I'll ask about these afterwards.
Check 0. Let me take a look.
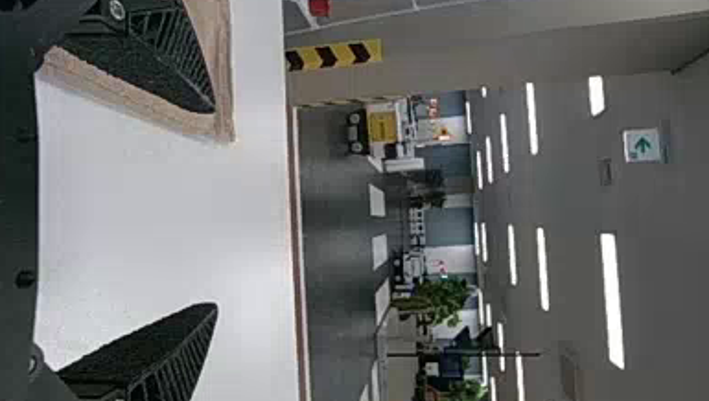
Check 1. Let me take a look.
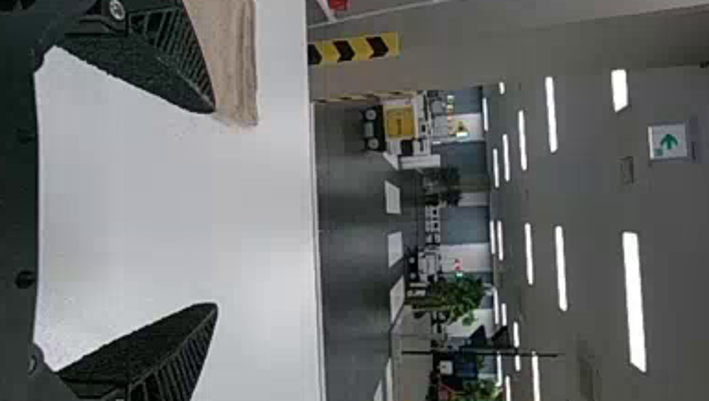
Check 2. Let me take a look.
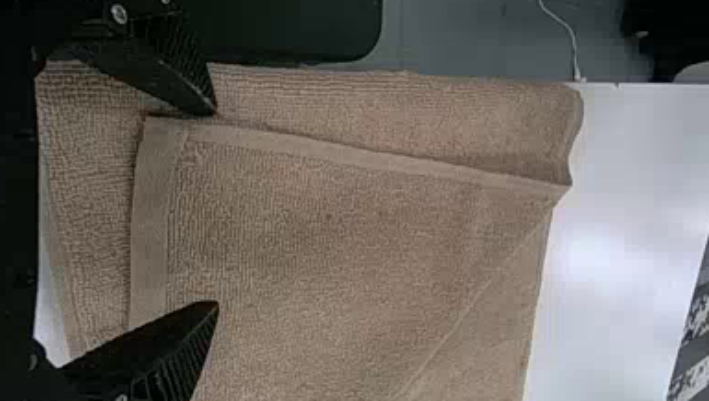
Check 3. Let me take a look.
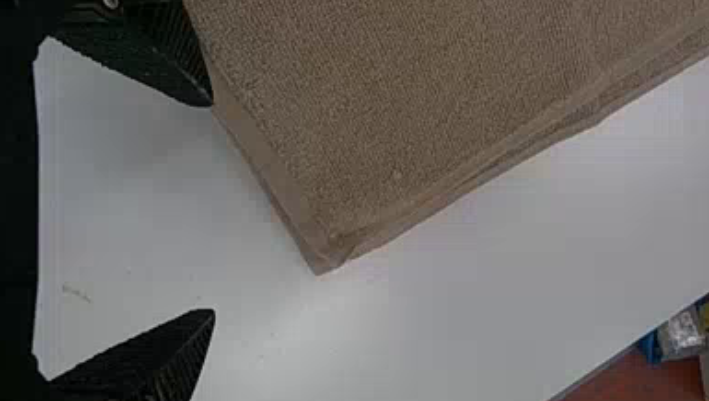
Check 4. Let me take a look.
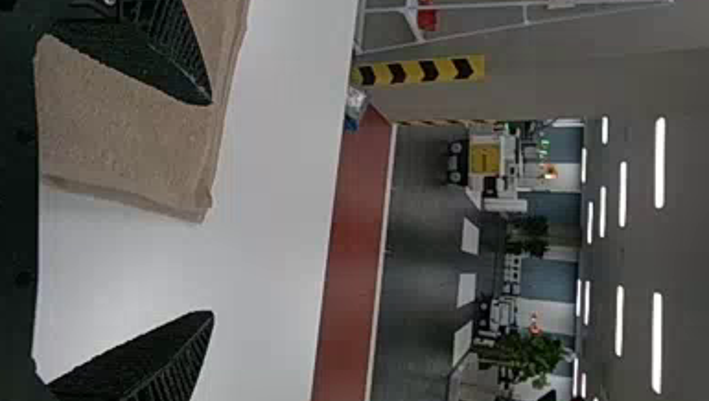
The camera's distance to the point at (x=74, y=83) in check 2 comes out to 0.16 m.
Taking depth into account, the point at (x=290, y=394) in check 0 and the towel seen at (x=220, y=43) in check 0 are 0.49 m apart.
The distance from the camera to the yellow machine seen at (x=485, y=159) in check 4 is 4.81 m.
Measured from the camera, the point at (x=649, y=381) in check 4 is 5.25 m away.
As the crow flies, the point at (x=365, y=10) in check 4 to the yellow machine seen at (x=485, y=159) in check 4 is 3.08 m.
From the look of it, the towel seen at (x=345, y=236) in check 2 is 0.24 m from the camera.
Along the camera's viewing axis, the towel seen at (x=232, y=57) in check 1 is 0.41 m out.
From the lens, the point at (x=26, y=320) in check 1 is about 0.10 m away.
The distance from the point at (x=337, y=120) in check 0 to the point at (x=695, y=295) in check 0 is 3.66 m.
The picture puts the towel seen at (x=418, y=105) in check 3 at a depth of 0.22 m.
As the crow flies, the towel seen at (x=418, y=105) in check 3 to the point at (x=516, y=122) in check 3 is 0.06 m.
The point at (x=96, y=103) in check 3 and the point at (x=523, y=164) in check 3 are 0.24 m apart.
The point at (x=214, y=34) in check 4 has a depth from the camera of 0.37 m.
